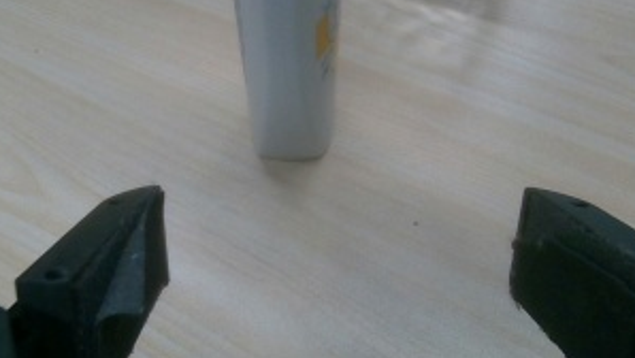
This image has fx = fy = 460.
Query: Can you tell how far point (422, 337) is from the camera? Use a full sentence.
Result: Relative to the camera, point (422, 337) sits at a depth of 14.9 cm.
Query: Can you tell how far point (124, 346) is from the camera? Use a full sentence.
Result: Relative to the camera, point (124, 346) sits at a depth of 7.7 cm.
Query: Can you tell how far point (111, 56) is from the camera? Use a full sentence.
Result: Relative to the camera, point (111, 56) sits at a depth of 22.5 cm.
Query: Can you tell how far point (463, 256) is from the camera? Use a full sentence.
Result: Relative to the camera, point (463, 256) sits at a depth of 16.6 cm.
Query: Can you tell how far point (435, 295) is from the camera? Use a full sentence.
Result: Relative to the camera, point (435, 295) sits at a depth of 15.8 cm.
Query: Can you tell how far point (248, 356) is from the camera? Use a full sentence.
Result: Relative to the camera, point (248, 356) sits at a depth of 14.3 cm.
